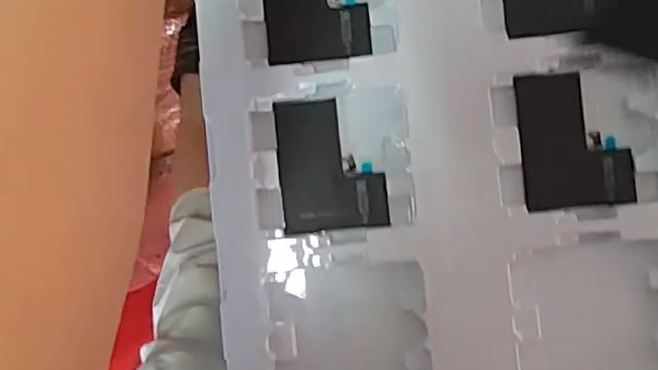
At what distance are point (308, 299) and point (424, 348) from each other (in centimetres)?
7.1

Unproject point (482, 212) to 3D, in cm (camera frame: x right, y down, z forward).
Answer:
(8.6, 1.5, 36.1)

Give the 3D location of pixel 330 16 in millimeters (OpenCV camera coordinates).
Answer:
(1, -99, 374)

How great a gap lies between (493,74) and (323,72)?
9.7 cm

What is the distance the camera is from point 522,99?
1.204 feet

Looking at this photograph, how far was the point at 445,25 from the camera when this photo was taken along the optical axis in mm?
364

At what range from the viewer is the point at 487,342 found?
360mm

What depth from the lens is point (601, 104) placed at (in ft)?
1.201

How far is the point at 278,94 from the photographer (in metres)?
0.373

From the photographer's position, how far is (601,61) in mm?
364

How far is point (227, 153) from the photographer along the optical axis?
0.371 meters

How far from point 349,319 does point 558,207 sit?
135mm

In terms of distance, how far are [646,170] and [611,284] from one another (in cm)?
6.7

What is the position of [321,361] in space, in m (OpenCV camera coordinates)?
(-0.004, 0.101, 0.372)

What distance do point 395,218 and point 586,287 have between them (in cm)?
11.3

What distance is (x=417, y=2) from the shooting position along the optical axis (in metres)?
0.365

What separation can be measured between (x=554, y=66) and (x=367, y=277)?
0.529 feet

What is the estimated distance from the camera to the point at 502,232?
1.183ft
